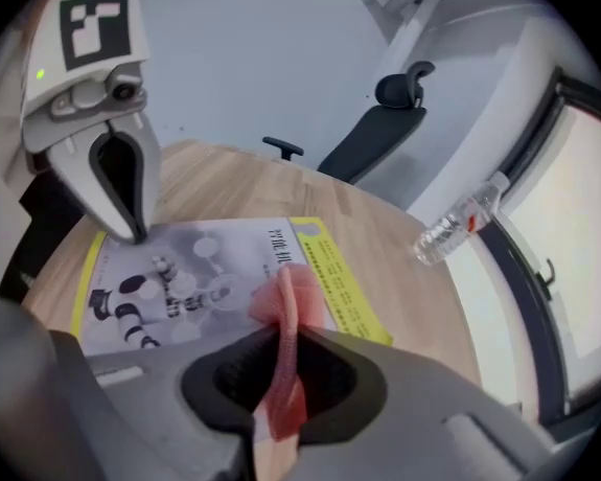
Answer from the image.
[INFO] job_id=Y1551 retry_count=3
Query: The spot at <155, 278> from the pink cloth at <286, 295>, distance?
Result: Roughly 105 mm
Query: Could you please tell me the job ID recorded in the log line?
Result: The job ID recorded is Y1551.
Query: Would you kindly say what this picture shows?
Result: A gripper holds a piece of pink fabric over a wooden table with a printed booklet or sheet on it, while another robotic gripper, a clear bottle and an office chair are also in view.
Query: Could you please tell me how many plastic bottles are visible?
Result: There is one plastic bottle visible.
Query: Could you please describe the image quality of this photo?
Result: Slightly soft, with wide-angle distortion
